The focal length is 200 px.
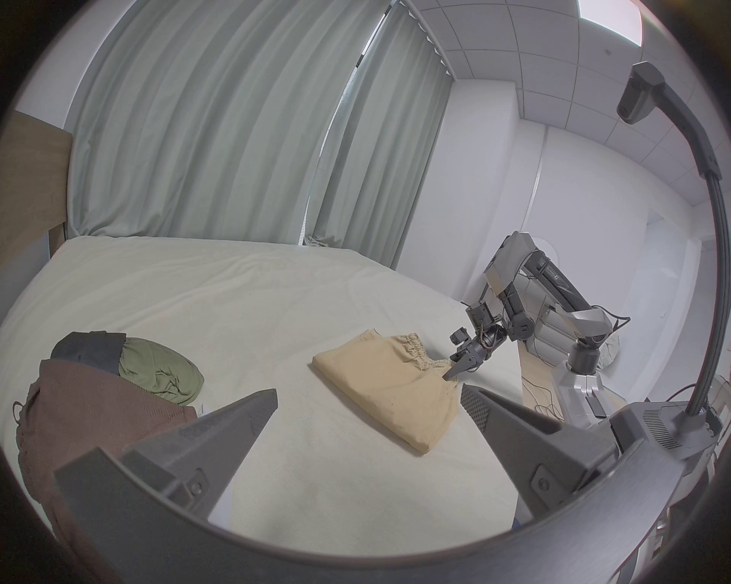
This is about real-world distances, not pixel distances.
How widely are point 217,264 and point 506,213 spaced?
294.8 cm

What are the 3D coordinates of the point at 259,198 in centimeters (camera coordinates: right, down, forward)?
(-63.3, -56.3, 103.3)

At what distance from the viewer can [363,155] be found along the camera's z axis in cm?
137.4

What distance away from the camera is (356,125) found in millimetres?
1174

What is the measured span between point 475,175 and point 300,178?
185.8cm

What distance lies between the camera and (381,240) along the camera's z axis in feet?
6.730

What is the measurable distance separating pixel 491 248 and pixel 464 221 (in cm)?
61.0

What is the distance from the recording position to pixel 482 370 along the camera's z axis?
512 mm

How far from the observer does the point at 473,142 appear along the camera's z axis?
1731 millimetres

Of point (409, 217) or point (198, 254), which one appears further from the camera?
point (409, 217)

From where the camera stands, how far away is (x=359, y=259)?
4.951 feet

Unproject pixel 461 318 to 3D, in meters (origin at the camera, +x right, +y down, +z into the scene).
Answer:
(0.460, 0.125, 0.886)

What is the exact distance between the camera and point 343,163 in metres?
1.288

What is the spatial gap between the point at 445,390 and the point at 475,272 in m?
2.395

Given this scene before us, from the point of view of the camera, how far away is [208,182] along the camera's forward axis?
30.46 inches

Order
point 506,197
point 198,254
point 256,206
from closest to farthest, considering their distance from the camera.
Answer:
1. point 198,254
2. point 256,206
3. point 506,197

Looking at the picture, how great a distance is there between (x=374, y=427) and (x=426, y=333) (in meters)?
0.412

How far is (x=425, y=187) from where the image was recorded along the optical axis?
6.878 feet

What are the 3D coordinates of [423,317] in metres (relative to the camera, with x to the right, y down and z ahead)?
(0.224, 0.098, 0.745)

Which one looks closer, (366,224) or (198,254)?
(198,254)

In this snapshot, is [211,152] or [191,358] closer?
[191,358]

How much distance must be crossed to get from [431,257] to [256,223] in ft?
6.014

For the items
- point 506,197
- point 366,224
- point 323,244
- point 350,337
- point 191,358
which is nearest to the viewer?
point 191,358
